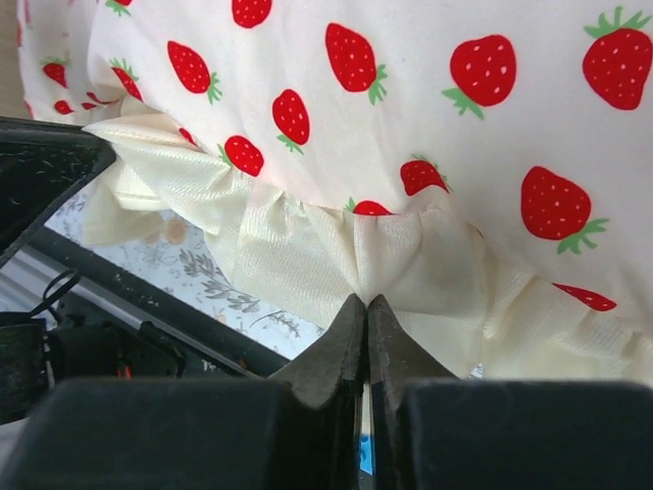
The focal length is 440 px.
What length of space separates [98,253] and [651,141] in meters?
0.529

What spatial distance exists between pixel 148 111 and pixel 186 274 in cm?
26.7

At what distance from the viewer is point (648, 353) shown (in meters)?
0.132

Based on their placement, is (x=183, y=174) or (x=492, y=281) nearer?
(x=492, y=281)

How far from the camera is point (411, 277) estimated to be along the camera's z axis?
14.6 centimetres

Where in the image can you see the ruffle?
[412,256]

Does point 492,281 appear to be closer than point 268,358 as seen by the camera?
Yes

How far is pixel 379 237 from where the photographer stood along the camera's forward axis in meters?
0.144

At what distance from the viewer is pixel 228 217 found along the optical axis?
184 mm

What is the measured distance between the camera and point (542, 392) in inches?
1.24

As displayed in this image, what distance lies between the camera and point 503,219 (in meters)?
0.129

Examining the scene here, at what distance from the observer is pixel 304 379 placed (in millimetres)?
78

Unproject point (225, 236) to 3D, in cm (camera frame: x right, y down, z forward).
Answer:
(-4.1, -0.3, 18.6)

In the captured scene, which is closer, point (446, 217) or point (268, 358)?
point (446, 217)

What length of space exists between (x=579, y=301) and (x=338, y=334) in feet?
0.287

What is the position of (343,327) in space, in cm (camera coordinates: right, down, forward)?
(0.4, 2.0, 11.0)

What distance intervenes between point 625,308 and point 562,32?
0.270 feet

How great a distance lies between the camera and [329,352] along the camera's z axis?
9.2 centimetres
